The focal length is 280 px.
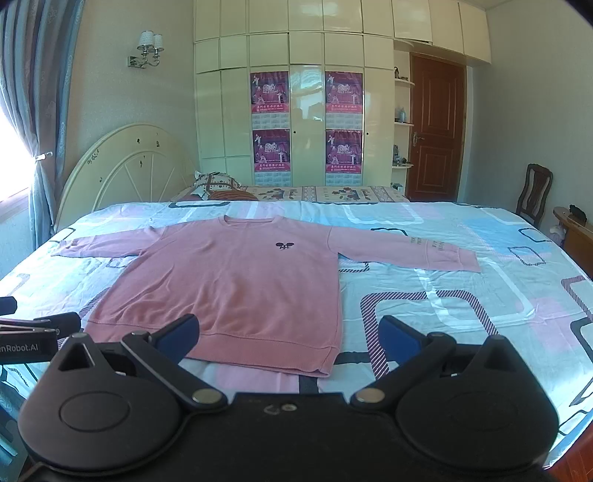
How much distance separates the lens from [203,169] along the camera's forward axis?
8.671 ft

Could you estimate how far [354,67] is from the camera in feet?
6.49

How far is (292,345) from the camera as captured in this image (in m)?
0.36

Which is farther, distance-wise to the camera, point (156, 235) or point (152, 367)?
point (156, 235)

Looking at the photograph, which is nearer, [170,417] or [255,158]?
[170,417]

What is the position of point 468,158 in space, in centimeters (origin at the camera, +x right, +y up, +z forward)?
(182.9, 102.2, 240.7)

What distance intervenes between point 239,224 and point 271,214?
0.12 metres

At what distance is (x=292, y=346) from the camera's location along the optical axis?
362mm

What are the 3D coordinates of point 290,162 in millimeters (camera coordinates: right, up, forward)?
(-66, 869, 2510)

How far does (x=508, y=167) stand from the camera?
5.851ft

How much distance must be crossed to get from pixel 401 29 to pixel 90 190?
2706 mm

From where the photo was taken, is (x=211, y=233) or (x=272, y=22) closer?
(x=211, y=233)

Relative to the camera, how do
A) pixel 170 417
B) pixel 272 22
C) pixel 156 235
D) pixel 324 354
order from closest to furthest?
pixel 170 417
pixel 324 354
pixel 156 235
pixel 272 22

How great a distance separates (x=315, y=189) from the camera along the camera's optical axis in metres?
2.09

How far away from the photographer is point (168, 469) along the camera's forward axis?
3.4 cm

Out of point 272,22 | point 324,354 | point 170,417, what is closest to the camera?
point 170,417

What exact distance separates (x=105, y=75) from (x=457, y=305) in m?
1.99

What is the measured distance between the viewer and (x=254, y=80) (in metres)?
2.14

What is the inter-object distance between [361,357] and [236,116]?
2.56 m

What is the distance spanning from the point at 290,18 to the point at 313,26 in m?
0.23

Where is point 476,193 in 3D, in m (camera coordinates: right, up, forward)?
(1.831, 0.624, 2.351)

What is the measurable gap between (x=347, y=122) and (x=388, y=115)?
1.281ft

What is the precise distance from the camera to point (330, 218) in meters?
0.77
